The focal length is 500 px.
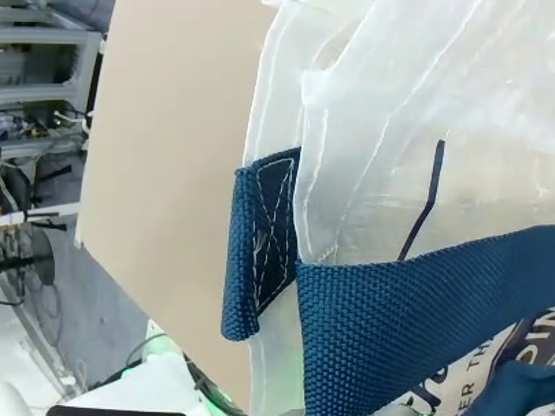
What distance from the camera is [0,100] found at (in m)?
2.012

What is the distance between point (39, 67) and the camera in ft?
7.248

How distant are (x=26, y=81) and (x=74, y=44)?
1.015 ft

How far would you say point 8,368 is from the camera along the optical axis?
127.11 inches

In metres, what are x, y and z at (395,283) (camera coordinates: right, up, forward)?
(0.024, -0.015, 0.098)

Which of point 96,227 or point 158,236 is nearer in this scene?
point 158,236

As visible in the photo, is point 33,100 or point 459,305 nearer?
point 459,305

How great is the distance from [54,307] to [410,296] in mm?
3531

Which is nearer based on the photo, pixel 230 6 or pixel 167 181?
pixel 230 6

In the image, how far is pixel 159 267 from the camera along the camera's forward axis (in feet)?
2.043

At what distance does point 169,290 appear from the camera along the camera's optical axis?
24.32 inches

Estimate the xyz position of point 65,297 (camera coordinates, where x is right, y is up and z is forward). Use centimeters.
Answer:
(-140.3, -57.0, 303.0)

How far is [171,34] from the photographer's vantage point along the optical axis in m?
0.552

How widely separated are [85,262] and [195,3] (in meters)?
2.493

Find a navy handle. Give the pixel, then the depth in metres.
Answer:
(439,308), 0.106 metres

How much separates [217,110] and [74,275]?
105.48 inches

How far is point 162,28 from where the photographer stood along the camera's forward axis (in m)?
0.563

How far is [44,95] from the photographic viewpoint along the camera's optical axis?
7.144 ft
